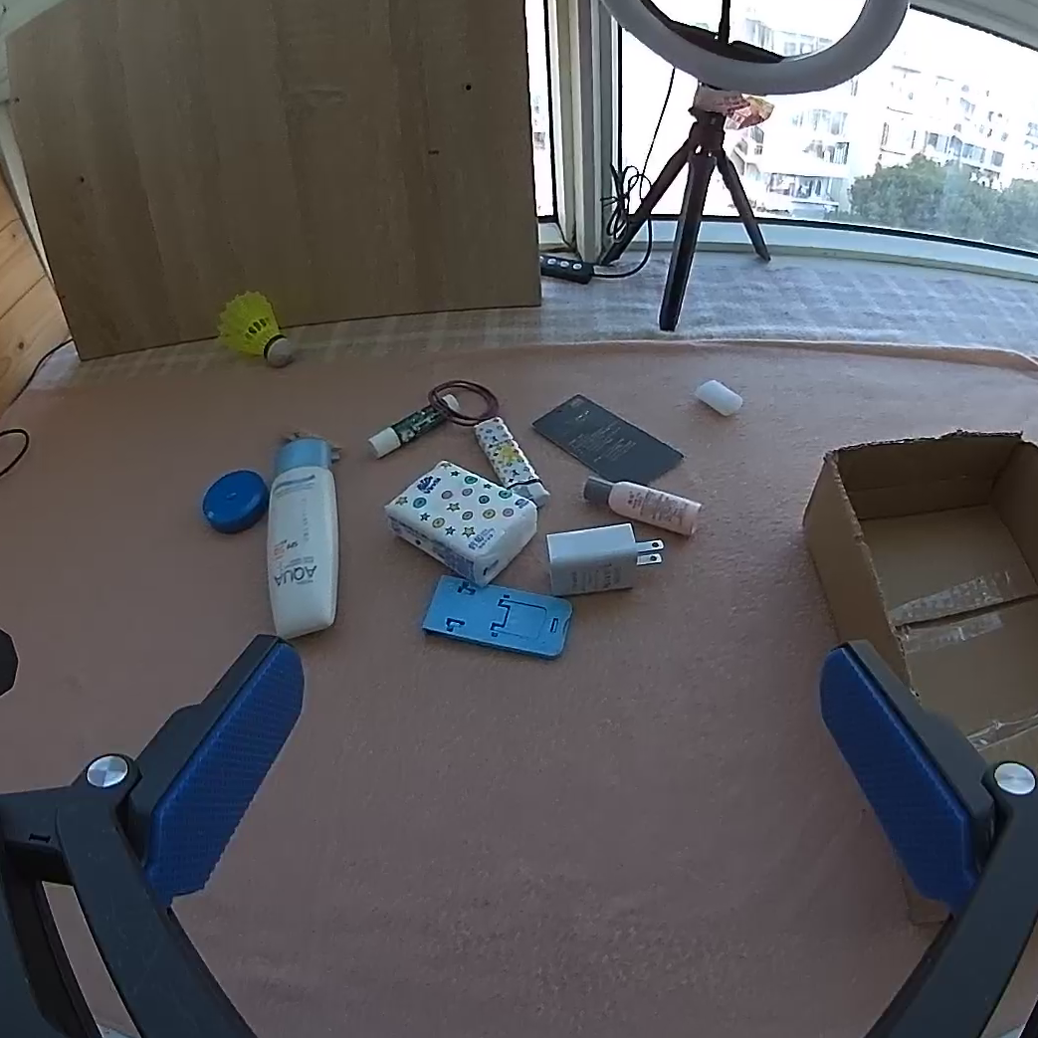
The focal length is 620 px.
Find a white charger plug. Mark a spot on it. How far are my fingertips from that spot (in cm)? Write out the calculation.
Where the fingertips would meet: pixel (563, 634), depth ≈ 12.9 cm
White charger plug: pixel (602, 557), depth ≈ 31.9 cm
Forward = object depth − fingertip depth = 31.9 − 12.9 = 19.0 cm
Right of the fingertips ≈ 2.2 cm
Down from the fingertips ≈ 1.2 cm
Distance = √(forward² + right² + down²) = √(19.0² + 2.2² + 1.2²) = 19.2 cm
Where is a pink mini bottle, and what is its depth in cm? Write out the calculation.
Location: (646, 504)
Opposite edges: (584, 486), (697, 520)
Span in the image = √((697 − 584)² + (520 − 486)²) = 118 px
Physical span ≈ 7.3 cm
Distance = focal length × physical span ÷ span in the image = 620 × 7.3 ÷ 118 = 38.4 cm
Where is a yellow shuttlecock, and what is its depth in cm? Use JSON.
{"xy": [248, 323], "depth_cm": 49.8}
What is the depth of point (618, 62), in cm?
50.0
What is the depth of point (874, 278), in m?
0.594
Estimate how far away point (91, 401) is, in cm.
49.9
